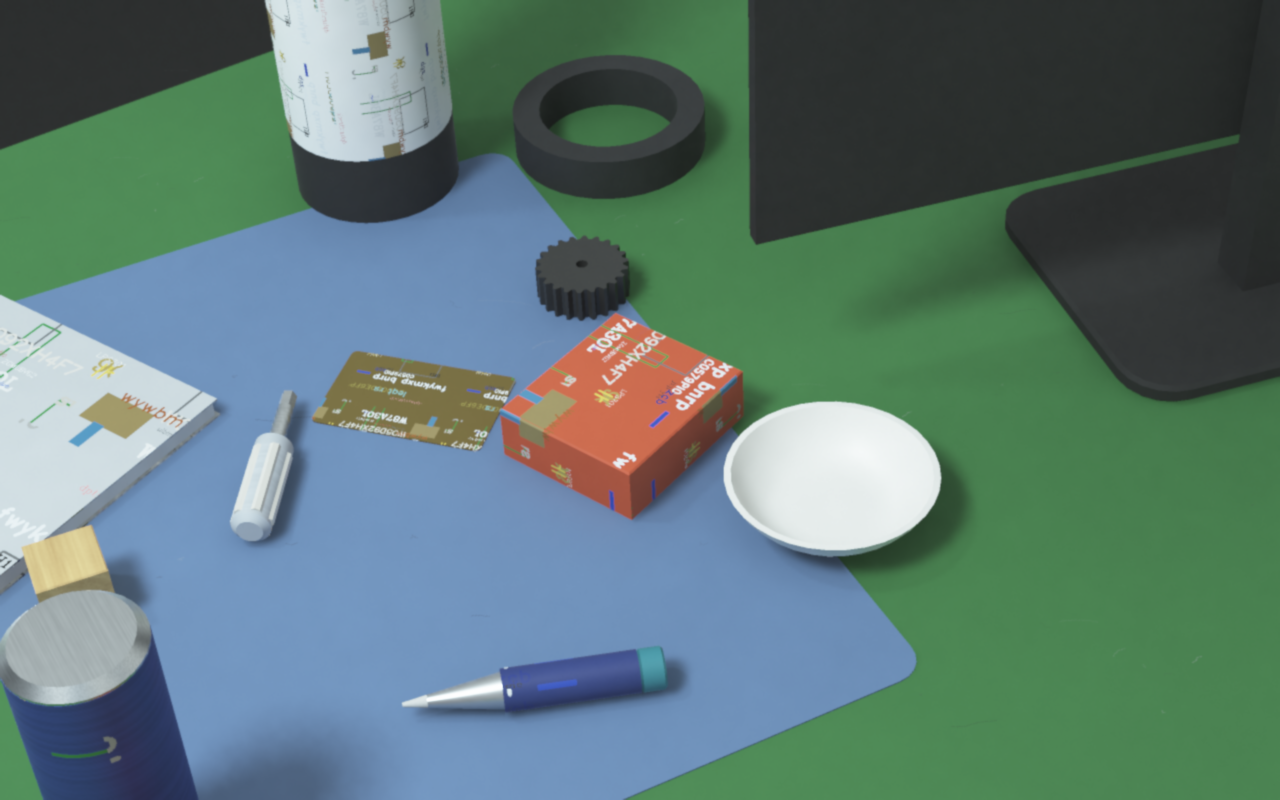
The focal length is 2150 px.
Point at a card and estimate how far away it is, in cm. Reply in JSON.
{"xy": [415, 400], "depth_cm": 103.2}
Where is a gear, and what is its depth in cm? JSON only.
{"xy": [582, 278], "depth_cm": 107.0}
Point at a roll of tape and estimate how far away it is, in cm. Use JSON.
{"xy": [609, 162], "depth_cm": 113.6}
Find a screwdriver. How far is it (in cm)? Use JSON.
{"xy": [265, 477], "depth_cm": 96.8}
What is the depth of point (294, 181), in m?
1.175
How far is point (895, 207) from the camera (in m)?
0.987
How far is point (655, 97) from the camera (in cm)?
120.4
